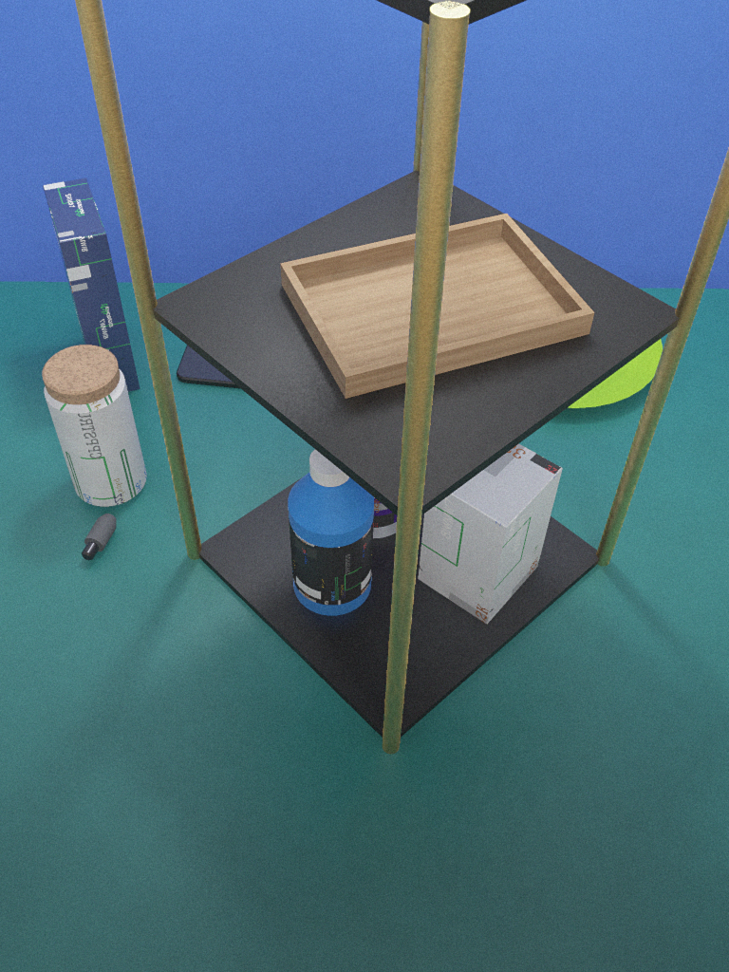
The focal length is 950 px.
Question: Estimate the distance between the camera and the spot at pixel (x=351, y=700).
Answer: 72.6cm

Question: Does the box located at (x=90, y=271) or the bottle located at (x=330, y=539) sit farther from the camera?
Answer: The box

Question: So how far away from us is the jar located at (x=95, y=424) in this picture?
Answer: 77.7cm

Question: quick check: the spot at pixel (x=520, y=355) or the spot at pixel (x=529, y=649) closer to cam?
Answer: The spot at pixel (x=520, y=355)

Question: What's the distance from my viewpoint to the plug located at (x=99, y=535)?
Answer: 81.6cm

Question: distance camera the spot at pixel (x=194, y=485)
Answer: 87.8cm

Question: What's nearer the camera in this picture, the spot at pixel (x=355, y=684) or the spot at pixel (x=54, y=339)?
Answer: The spot at pixel (x=355, y=684)

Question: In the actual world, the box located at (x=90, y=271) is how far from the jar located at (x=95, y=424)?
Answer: 15.7cm

